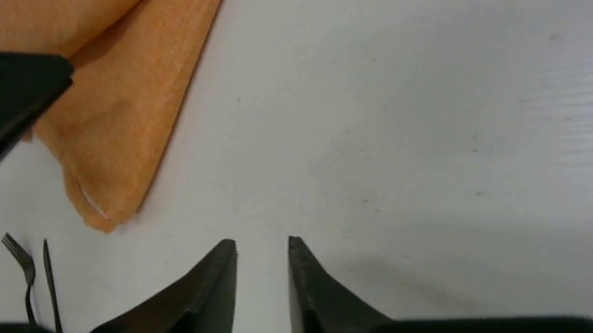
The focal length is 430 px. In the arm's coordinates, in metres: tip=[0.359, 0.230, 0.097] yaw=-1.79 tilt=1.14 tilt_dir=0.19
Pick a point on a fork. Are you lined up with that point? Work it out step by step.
Fork: at (23, 265)
Where the gripper would land, going straight down: (358, 244)
Error right in the image ≈ -0.410 m
Error up in the image ≈ -0.022 m
Image right, in the arm's axes = (cos(yaw), sin(yaw)) = (cos(-1.79), sin(-1.79)) = (-0.217, -0.976)
Image up, in the arm's axes = (-sin(yaw), cos(yaw)) = (0.976, -0.217)
Move = error right × image right + error up × image up = -0.410 × (-0.217, -0.976) + (-0.022) × (0.976, -0.217) = (0.067, 0.405) m
New position = tip + move = (0.359, 0.230) + (0.067, 0.405) = (0.426, 0.635) m
Distance to move = √(0.067² + 0.405²) = 0.411 m
Lined up (within 0.02 m)? 0.411 ≥ 0.02, so no
